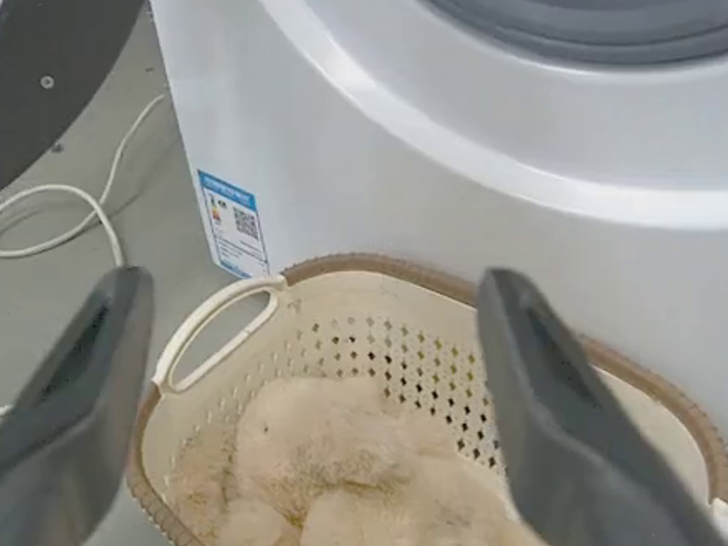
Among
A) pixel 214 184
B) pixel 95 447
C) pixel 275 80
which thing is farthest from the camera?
pixel 214 184

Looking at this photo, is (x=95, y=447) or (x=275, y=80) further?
(x=275, y=80)

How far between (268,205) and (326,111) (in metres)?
0.129

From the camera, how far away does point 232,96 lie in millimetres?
579

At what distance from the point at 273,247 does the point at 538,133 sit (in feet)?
0.891

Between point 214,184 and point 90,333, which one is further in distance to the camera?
point 214,184

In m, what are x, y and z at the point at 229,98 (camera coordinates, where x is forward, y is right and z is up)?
(0.581, -0.098, 0.127)

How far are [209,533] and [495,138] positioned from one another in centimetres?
28.4

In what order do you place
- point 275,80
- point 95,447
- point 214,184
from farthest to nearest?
1. point 214,184
2. point 275,80
3. point 95,447

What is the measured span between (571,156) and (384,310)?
0.176 meters

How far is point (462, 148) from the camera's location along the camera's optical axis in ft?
1.590

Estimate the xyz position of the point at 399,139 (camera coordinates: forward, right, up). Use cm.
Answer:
(49.5, 2.1, 8.2)

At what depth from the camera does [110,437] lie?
91mm

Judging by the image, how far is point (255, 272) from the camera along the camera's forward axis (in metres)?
0.701

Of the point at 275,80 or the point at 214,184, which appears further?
the point at 214,184

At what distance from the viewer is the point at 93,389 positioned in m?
0.088

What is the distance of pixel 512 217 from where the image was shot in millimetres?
475

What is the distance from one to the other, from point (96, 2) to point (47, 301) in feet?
1.298

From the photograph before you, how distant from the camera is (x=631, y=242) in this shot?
432 millimetres

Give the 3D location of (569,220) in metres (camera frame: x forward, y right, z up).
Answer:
(0.449, 0.110, 0.029)

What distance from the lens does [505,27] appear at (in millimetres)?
430

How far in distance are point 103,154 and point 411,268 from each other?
57.6cm

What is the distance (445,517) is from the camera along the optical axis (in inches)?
17.88
